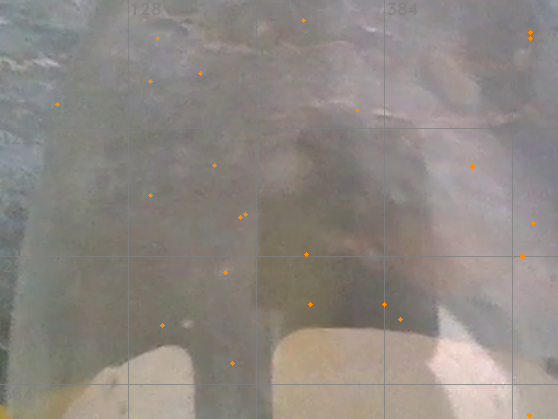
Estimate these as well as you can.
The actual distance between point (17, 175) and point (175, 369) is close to 6.3 centimetres.
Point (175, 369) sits 5.9 centimetres from the camera.
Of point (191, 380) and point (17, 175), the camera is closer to point (191, 380).
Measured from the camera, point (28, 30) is 10.7 centimetres away.
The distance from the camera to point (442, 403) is 5.5 centimetres.
